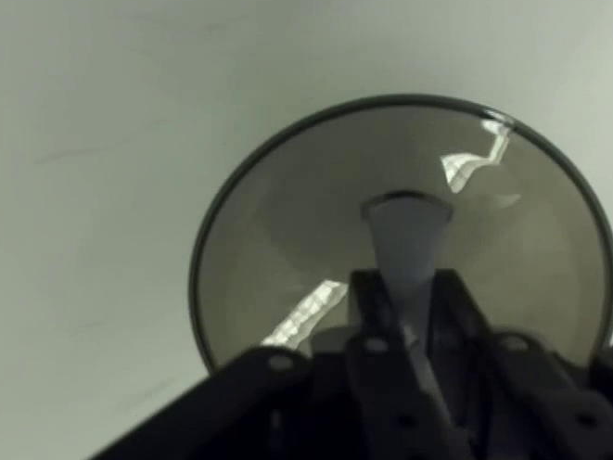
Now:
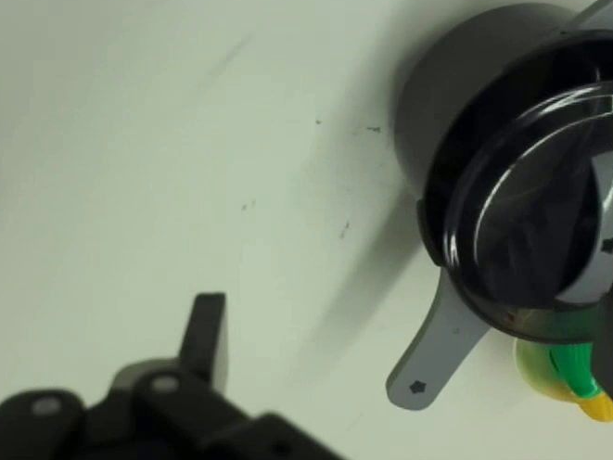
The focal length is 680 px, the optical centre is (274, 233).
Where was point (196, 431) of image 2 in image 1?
on the gripper
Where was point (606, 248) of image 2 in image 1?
out of view
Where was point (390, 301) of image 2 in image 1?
out of view
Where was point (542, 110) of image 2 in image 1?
out of view
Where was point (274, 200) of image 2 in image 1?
out of view
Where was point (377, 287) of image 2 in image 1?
out of view
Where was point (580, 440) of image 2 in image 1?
out of view
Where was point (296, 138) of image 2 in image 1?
out of view
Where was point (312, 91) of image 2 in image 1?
hidden
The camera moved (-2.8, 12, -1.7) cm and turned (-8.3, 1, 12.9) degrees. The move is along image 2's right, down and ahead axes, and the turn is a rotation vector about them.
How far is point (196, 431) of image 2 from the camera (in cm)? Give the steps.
Same point in image 1: it moves with the camera, so can't triangulate
Estimated depth ≈ 10.1 cm
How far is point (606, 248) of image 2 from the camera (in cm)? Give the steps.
Same point in image 1: out of view, so can't triangulate
Estimated depth ≈ 25.0 cm
